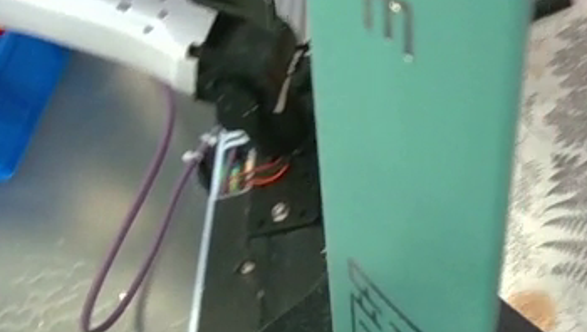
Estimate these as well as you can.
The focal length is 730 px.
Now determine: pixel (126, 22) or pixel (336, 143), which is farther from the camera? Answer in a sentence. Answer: Pixel (126, 22) is the farther one.
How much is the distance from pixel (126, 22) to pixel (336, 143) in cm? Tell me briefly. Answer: Roughly 52 cm in a straight line.
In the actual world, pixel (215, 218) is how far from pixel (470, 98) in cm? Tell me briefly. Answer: Best guess: 64 cm.
